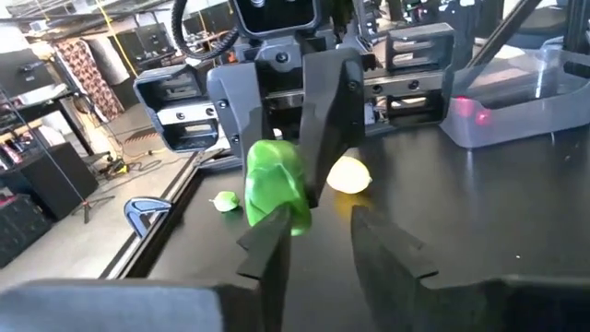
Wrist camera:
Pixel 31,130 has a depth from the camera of 2.90 meters.
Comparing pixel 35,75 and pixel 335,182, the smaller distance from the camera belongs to pixel 335,182.
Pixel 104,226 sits 2.38 meters from the camera.
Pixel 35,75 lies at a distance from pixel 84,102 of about 0.55 meters.
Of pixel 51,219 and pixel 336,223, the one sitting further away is pixel 51,219.
